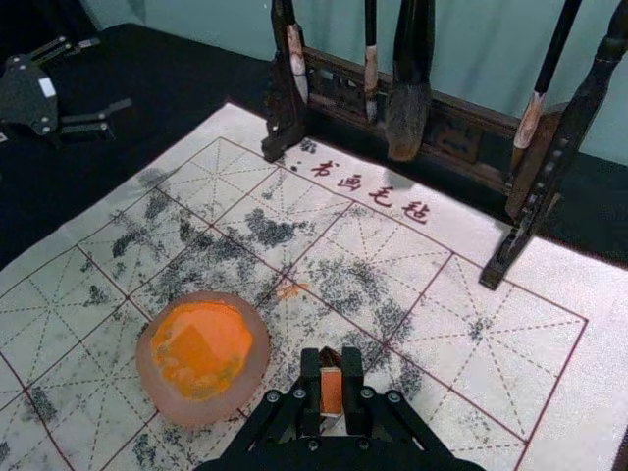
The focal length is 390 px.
camera distance: the spot at pixel x=546, y=202 less than the spot at pixel x=458, y=220?
Answer: yep
How far back from the spot at pixel x=413, y=388 is the spot at pixel x=224, y=65 along the optical axis? Use inches. No need to be exact.
Answer: 12 in
I'd like the distance from the camera to the spot at pixel x=278, y=245. Use inches. No need to be exact.
Answer: 14 in
farther from camera: the spot at pixel x=535, y=321 or the spot at pixel x=344, y=189?
Answer: the spot at pixel x=344, y=189
